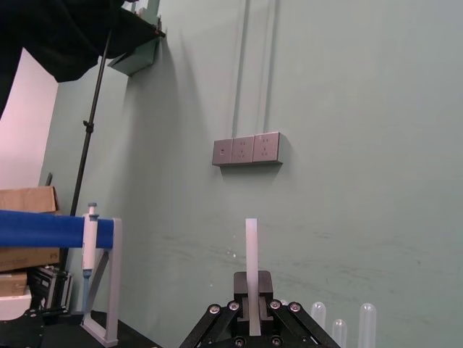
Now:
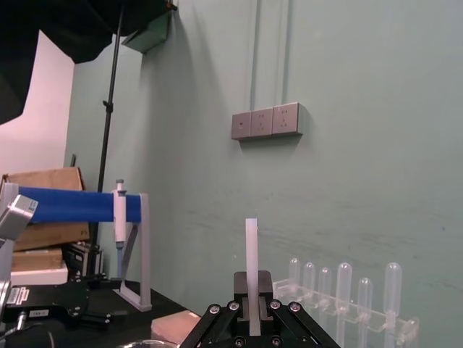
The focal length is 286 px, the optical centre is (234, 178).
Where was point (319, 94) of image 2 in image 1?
[299, 125]
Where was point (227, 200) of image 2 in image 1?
[205, 227]
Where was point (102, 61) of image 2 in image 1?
[87, 81]
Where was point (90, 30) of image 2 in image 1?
[75, 51]
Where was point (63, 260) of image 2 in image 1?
[27, 286]
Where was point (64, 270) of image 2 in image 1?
[28, 296]
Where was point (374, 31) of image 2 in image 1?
[351, 69]
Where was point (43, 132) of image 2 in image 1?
[19, 149]
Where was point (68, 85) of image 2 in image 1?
[50, 103]
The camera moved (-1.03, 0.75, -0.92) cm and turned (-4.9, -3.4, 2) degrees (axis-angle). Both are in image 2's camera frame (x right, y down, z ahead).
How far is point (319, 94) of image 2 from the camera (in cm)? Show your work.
Match in image 1: (299, 125)
Lens distortion: small
Corrected for the turn = (299, 125) rotated by (4.9, 3.4, -2) degrees = (316, 96)
Shift in x = 316 - 319 = -3 px, too small to triangulate
Estimated depth ≈ 81.2 cm
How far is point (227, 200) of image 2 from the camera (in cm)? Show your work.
Match in image 1: (205, 227)
Lens distortion: small
Corrected for the turn = (205, 227) rotated by (4.9, 3.4, -2) degrees = (224, 203)
Shift in x = 224 - 227 = -3 px, too small to triangulate
Estimated depth ≈ 103.0 cm
